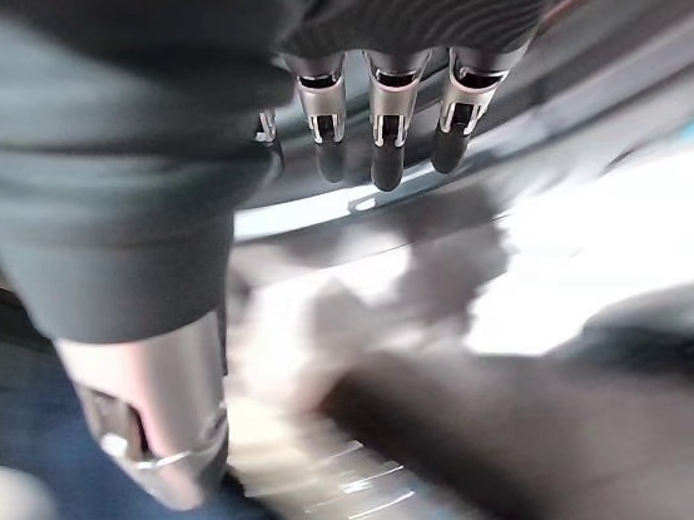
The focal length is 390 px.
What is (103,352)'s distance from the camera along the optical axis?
0.063 metres

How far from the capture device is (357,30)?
7.5cm

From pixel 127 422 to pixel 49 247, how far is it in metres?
0.036

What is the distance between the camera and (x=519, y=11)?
75mm

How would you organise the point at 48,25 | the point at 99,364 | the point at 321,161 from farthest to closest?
the point at 321,161 → the point at 99,364 → the point at 48,25

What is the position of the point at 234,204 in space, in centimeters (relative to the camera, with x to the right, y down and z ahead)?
(-1.8, -0.9, 6.4)

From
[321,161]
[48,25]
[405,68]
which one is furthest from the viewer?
[321,161]

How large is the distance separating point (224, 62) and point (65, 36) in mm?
17

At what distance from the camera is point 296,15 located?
0.057m

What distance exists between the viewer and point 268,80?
0.191 ft

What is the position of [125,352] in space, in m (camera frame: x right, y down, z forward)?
(-0.036, 0.015, 0.064)

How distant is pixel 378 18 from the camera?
7.1cm

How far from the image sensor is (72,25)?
0.130 ft

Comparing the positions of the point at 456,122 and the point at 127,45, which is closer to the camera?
the point at 127,45

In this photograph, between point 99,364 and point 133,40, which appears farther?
point 99,364

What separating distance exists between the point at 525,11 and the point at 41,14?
7.6 centimetres

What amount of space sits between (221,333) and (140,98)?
0.047m

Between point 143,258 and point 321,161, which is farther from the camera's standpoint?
point 321,161

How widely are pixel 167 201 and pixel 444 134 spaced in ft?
0.418

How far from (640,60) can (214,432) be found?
0.259 meters

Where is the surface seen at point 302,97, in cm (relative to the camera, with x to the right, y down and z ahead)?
(-1.6, -5.9, 14.6)

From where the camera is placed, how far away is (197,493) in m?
0.086

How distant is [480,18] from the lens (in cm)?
7.4
